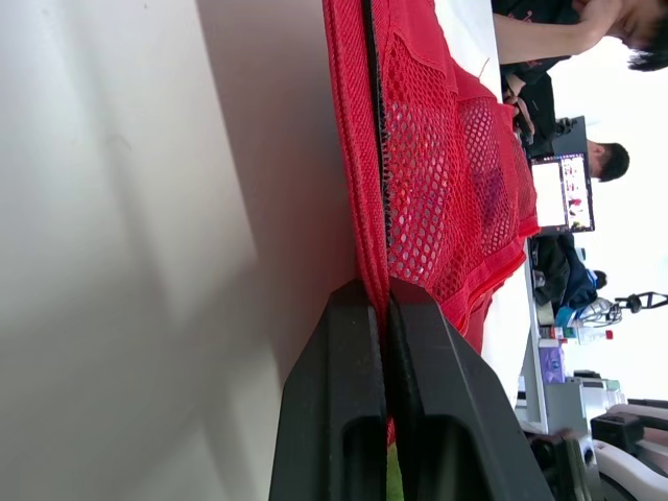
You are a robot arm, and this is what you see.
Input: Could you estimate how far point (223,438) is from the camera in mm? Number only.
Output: 86
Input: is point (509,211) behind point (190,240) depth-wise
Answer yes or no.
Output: Yes.
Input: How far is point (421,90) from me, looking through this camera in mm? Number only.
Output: 138
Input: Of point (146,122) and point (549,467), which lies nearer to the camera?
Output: point (146,122)
